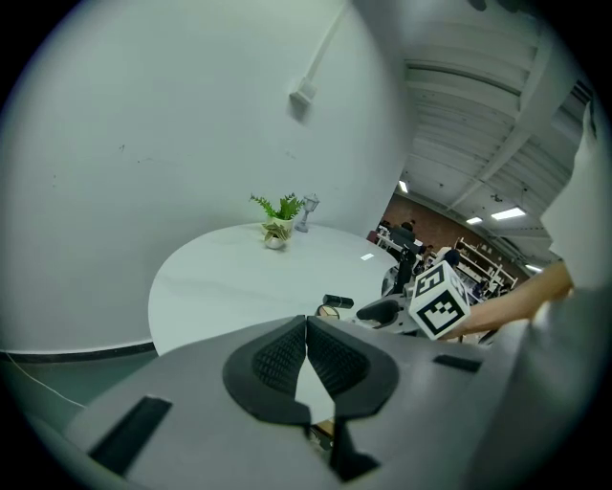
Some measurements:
Q1. Is the surface at column 241, row 182 or is the surface at column 396, row 201 the farther one from the camera?
A1. surface at column 396, row 201

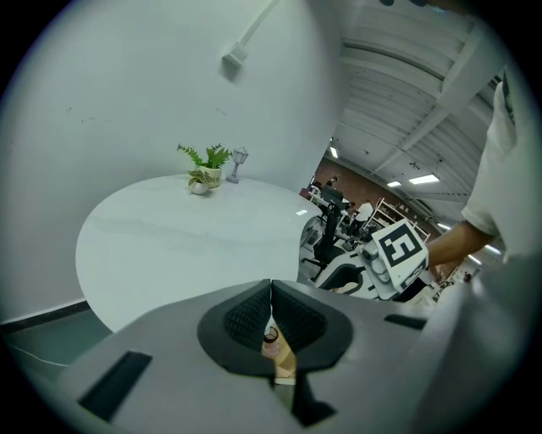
Q2. Is the surface at column 216, row 108 or is the surface at column 351, row 176 the farther one from the camera?
A2. surface at column 351, row 176

